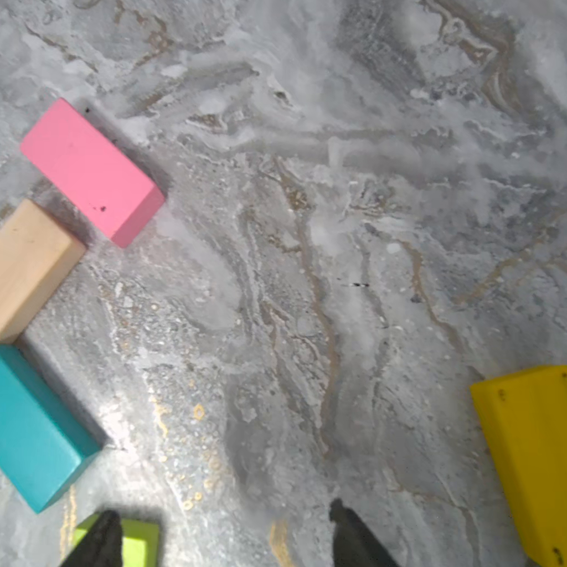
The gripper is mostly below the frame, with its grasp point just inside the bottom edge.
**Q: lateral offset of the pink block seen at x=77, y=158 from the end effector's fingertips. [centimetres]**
6.4 centimetres to the left

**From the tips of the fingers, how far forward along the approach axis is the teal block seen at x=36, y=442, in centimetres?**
4.6 centimetres

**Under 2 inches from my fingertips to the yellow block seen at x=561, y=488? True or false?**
false

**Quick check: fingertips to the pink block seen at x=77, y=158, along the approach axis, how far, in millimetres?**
102 millimetres

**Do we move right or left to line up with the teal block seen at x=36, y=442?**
left

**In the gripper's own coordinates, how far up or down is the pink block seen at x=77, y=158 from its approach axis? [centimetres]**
7.5 centimetres up

